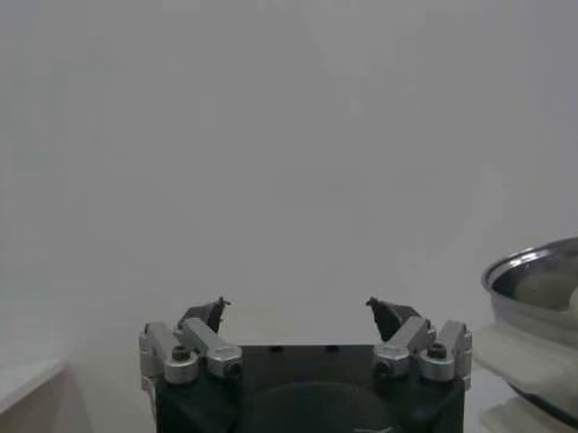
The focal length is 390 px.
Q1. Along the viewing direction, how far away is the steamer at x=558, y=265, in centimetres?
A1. 38.8 centimetres.

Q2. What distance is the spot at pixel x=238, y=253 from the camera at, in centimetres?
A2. 61.2 centimetres.

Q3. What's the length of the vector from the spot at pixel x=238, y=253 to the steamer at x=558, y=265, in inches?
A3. 16.3 inches.

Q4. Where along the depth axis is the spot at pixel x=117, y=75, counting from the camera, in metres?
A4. 0.586 metres.

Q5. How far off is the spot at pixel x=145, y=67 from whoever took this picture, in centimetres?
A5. 58.4 centimetres.

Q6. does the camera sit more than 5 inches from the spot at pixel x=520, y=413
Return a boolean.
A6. True

